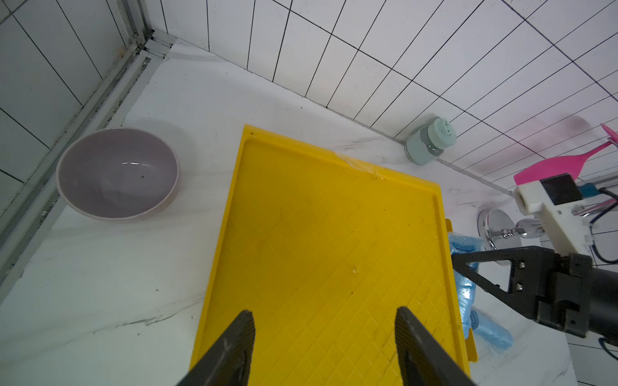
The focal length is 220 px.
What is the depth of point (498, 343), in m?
0.457
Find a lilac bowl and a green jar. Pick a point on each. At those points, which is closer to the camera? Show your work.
Lilac bowl: at (117, 174), depth ≈ 29.6 cm
Green jar: at (430, 142), depth ≈ 50.8 cm
Compare the depths: 29.6 < 50.8
Closer: lilac bowl
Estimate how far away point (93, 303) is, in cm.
25.8
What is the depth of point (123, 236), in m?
0.288
